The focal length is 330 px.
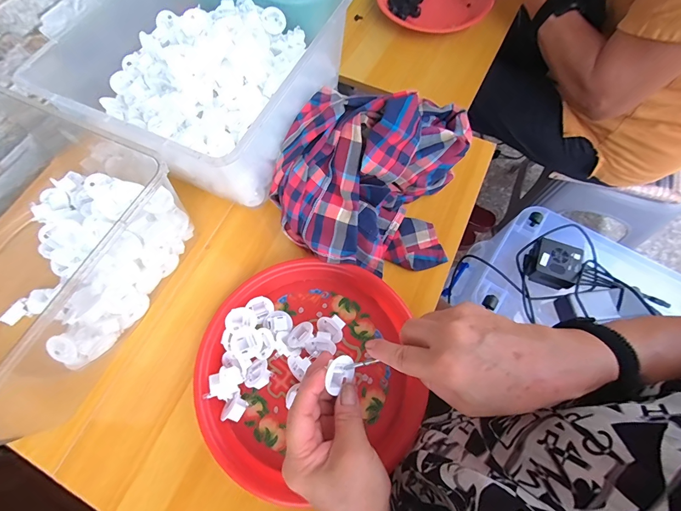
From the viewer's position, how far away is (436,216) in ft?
1.455

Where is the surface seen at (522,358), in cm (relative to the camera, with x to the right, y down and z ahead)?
(12.4, 7.0, 22.7)

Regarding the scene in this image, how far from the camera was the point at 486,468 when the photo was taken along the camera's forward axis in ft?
0.845

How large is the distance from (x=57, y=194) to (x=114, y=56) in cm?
32.0

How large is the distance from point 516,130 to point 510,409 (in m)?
0.550

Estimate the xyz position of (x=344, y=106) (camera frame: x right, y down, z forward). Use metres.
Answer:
(0.004, -0.163, 0.365)

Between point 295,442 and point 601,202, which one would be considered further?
point 601,202

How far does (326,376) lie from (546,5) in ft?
1.881

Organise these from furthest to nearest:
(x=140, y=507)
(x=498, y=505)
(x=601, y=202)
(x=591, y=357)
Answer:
(x=601, y=202)
(x=140, y=507)
(x=591, y=357)
(x=498, y=505)

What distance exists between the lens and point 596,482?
0.199 metres

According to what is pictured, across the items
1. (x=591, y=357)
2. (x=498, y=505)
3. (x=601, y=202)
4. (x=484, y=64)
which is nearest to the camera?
(x=498, y=505)

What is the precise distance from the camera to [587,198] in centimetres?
71.3

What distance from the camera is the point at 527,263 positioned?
2.108 feet

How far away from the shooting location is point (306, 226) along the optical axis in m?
0.390

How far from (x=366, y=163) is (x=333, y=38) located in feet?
0.683

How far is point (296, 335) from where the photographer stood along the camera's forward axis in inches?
14.72

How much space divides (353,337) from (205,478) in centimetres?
21.0

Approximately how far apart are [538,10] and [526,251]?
0.409 metres

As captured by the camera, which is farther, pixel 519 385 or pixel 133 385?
pixel 133 385

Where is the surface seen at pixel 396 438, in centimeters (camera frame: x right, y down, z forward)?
(5.6, 18.4, 33.5)

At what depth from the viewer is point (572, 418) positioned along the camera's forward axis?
0.230 meters

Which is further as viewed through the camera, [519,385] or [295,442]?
[295,442]

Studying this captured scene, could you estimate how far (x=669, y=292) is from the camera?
0.668 meters
